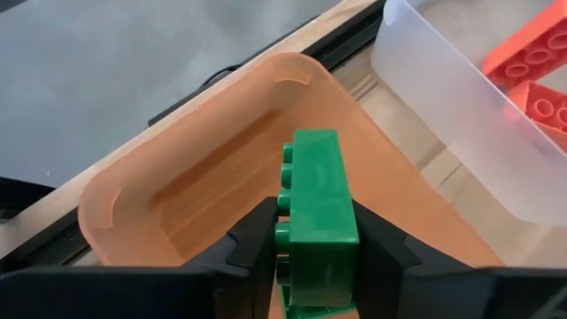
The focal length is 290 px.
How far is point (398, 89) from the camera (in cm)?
20.6
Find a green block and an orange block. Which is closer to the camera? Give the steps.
Green block: pixel (322, 237), depth ≈ 7.7 cm
Orange block: pixel (530, 54), depth ≈ 19.0 cm
Depths: 7.7 < 19.0
Closer to the camera: green block
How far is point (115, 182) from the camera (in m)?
0.133
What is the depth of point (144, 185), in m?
0.150
